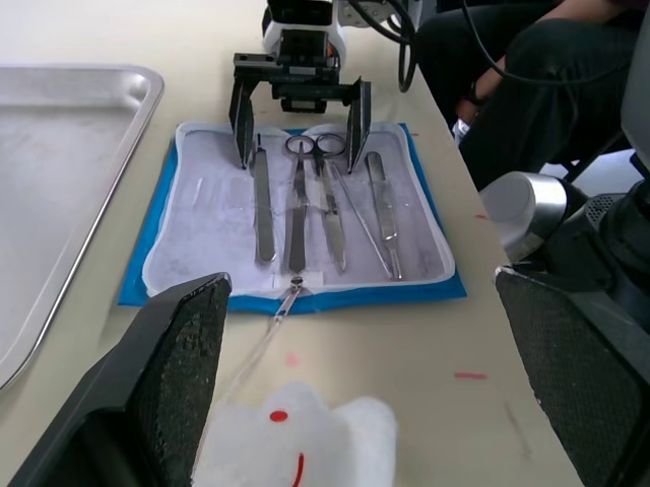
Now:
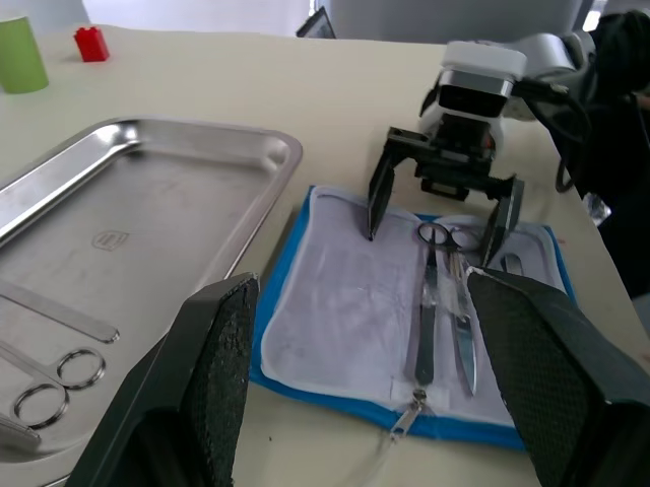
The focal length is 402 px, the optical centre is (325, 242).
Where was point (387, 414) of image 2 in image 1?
[272, 303]
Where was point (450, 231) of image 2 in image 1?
[316, 140]
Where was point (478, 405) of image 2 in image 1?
[347, 279]
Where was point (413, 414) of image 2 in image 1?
[293, 297]
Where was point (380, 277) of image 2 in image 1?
[255, 192]
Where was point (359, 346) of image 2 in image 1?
[240, 254]
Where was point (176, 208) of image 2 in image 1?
[35, 162]
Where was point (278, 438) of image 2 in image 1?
hidden
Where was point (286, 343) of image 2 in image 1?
[172, 264]
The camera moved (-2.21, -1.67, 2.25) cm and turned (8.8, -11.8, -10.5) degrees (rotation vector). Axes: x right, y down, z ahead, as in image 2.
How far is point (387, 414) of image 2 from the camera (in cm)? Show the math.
Same point in image 1: (272, 303)
Lens distortion: small
With the camera's turn undone = (272, 303) rotated by (-8.8, 11.8, 10.5) degrees = (338, 364)
Disparity in y = 364 - 414 = -50 px
Pixels from centre = 364 - 242 = 122 px
Depth = (focal length * move down - pixels from centre * move ahead) / disparity = (402 * (-1.67) - 122 * 2.25) / (-50) = (-671.34 - 274.5) / (-50) = -945.84 / (-50) = 18.9 cm
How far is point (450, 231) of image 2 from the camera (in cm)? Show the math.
Same point in image 1: (316, 140)
Lens distortion: small
With the camera's turn undone = (316, 140) rotated by (-8.8, 11.8, 10.5) degrees = (412, 210)
Disparity in x = 412 - 450 = -38 px
Pixels from centre = 412 - 325 = 87 px
Depth = (focal length * move right - pixels from centre * move ahead) / disparity = (402 * (-2.21) - 87 * 2.25) / (-38) = (-888.42 - 195.75) / (-38) = -1084.17 / (-38) = 28.5 cm
